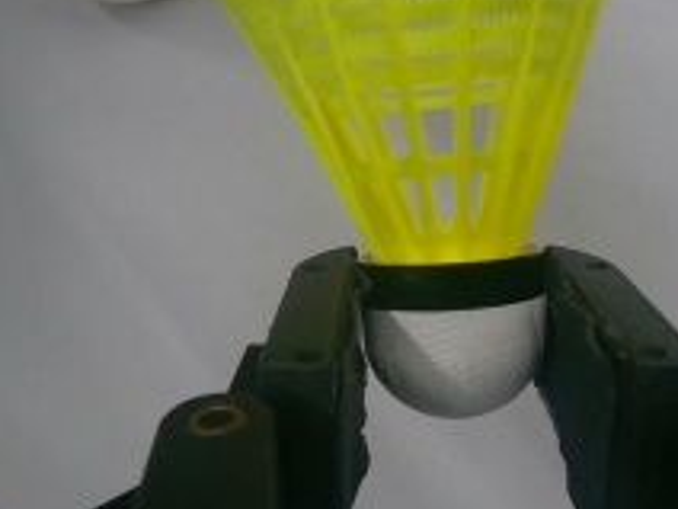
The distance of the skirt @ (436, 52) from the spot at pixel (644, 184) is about 13.3 centimeters.
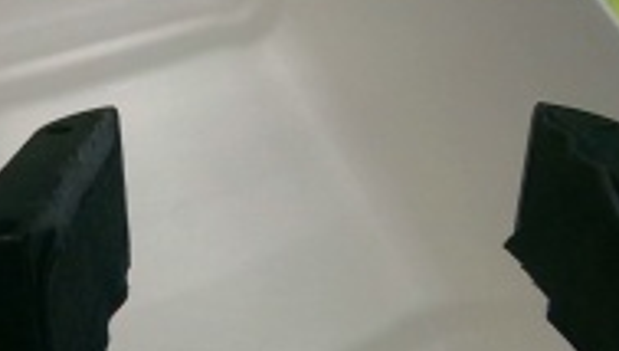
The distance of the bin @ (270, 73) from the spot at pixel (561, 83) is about 15.6 centimeters.
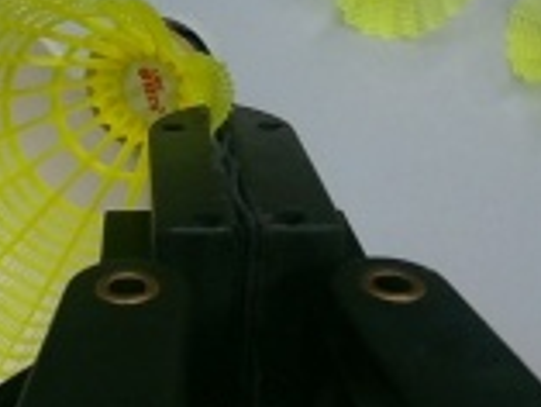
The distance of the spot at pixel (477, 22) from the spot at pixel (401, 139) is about 8.8 centimeters.
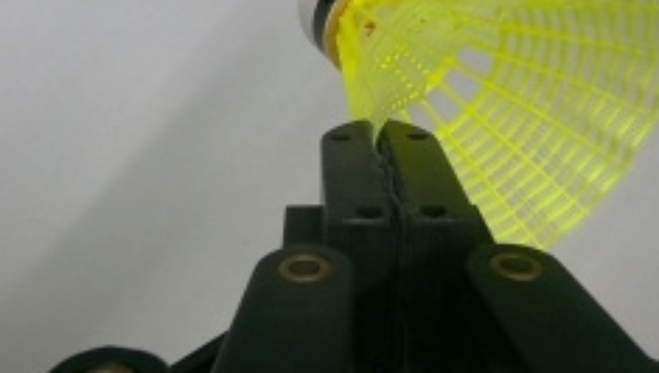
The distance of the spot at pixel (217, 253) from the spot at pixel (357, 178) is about 13.2 centimeters.
